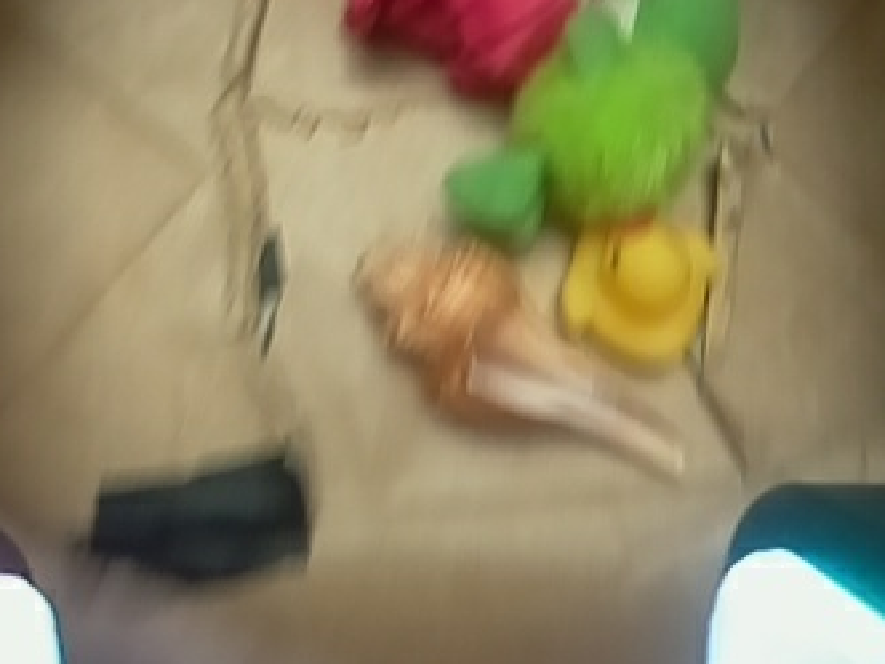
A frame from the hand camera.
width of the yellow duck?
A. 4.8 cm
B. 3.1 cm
B
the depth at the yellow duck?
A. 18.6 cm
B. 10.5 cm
A
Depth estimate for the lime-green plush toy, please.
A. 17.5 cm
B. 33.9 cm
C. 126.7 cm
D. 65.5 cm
A
